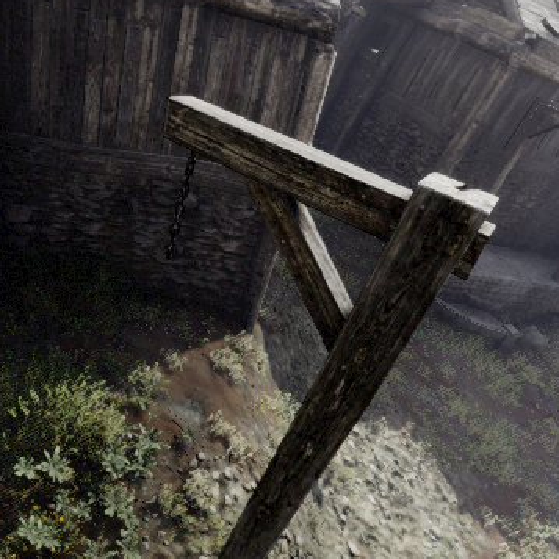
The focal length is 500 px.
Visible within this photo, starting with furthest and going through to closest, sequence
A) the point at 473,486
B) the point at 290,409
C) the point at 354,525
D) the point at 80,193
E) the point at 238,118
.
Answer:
1. the point at 473,486
2. the point at 290,409
3. the point at 354,525
4. the point at 80,193
5. the point at 238,118

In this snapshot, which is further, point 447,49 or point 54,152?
point 447,49

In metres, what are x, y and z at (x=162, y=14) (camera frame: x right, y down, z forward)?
(-1.61, -3.48, 6.93)

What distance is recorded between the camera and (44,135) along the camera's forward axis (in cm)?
716

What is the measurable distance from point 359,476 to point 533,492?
187 inches

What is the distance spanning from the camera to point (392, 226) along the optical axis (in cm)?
225

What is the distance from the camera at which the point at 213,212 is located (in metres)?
8.69

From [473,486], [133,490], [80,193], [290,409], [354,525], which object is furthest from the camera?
[473,486]

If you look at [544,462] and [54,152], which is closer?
[54,152]

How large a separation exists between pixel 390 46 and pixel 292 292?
35.9ft

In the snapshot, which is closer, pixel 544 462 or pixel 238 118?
pixel 238 118

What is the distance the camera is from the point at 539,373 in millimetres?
16366

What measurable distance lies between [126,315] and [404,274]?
22.2 ft

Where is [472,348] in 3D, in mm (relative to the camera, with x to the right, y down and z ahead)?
(5420, 2087, 15428)

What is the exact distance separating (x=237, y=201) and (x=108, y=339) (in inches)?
126

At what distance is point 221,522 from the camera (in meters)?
5.92

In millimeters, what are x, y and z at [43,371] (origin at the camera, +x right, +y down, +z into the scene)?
(-3146, 1225, 6169)

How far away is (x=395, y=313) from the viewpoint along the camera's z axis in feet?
7.57

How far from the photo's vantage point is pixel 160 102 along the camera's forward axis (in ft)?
24.5

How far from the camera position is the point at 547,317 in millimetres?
19110

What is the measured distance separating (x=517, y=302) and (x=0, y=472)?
1664cm

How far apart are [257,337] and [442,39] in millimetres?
12372

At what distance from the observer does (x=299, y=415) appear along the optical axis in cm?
270
